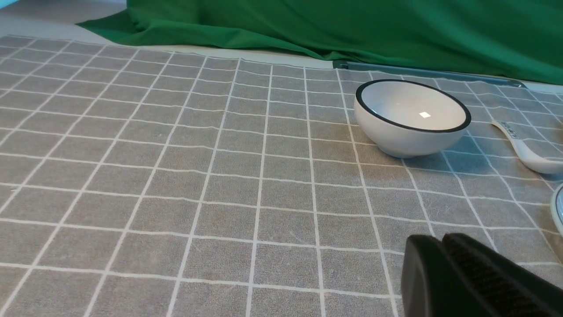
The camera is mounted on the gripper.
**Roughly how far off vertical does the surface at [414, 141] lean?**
23°

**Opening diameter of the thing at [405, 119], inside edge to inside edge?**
4.0 inches

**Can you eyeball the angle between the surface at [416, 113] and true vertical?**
56°

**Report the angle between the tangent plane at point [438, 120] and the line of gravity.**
49°

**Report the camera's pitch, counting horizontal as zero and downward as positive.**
35°

